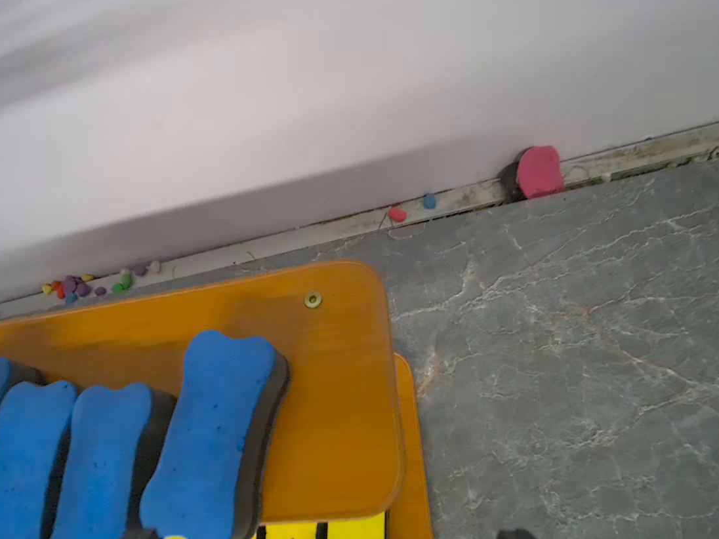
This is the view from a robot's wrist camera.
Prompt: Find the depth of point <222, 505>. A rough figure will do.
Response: 14 centimetres from the camera.

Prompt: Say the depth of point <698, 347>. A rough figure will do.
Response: It's 30 centimetres away.

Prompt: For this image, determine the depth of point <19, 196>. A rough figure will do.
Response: Looks like 31 centimetres.

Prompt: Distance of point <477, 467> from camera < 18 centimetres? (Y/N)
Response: N

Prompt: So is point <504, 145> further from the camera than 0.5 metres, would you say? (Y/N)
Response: N

